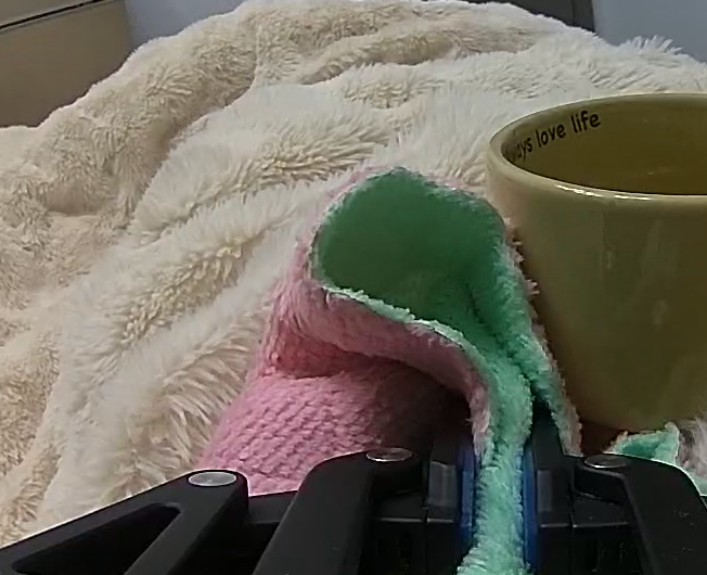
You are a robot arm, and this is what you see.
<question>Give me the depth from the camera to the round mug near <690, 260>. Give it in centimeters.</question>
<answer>Roughly 13.0 centimeters from the viewpoint.</answer>
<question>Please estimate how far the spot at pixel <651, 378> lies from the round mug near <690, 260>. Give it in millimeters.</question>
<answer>I get 25 millimeters.</answer>
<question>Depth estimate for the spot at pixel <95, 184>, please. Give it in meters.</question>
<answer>About 0.759 meters from the camera.</answer>
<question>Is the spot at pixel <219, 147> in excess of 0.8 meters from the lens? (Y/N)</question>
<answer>N</answer>
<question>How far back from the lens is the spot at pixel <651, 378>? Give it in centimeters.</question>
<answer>Around 14.2 centimeters.</answer>
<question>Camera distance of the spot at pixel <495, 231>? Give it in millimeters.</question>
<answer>Close to 140 millimeters.</answer>
